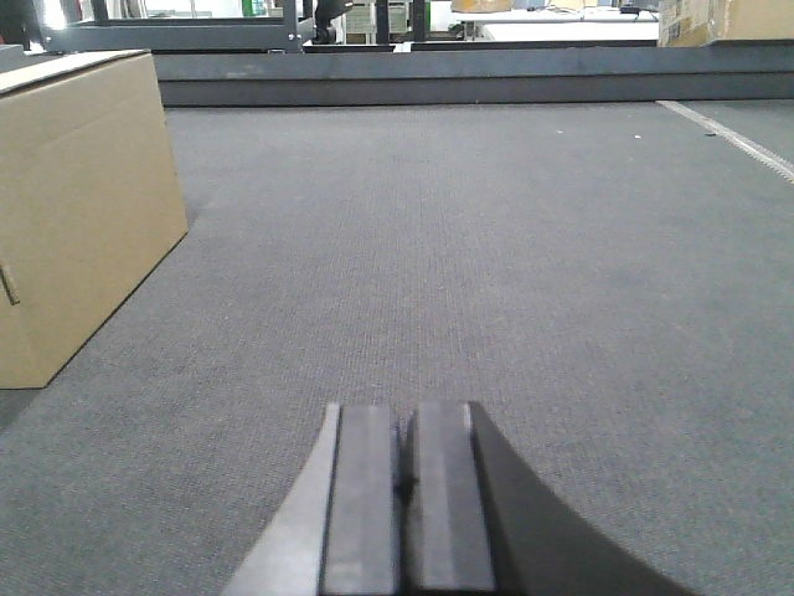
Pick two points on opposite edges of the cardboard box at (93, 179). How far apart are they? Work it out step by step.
Actual size ≈ 18.0 cm
Edge pixels: (93, 66), (93, 333)
Size in pixels = 333 - 66 = 267 px
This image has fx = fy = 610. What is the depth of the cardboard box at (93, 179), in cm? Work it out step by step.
Depth = focal length × actual size / size in pixels = 610 × 18.0 / 267 = 41.1 cm
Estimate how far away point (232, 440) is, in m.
0.318
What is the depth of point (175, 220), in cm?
54.1
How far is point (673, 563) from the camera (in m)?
0.248
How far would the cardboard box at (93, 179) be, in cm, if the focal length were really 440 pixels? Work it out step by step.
Depth = focal length × actual size / size in pixels = 440 × 18.0 / 267 = 29.7 cm
